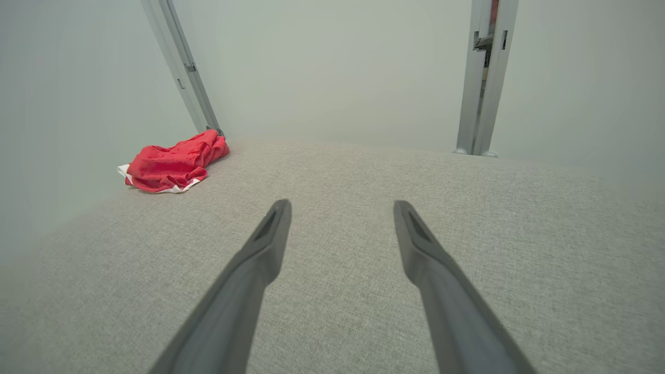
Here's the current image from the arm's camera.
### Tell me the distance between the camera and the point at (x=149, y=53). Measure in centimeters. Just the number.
81

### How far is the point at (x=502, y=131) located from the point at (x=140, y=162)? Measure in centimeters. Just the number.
72

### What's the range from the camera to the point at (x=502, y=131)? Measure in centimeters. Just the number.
58

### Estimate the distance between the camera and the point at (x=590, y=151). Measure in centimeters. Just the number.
51

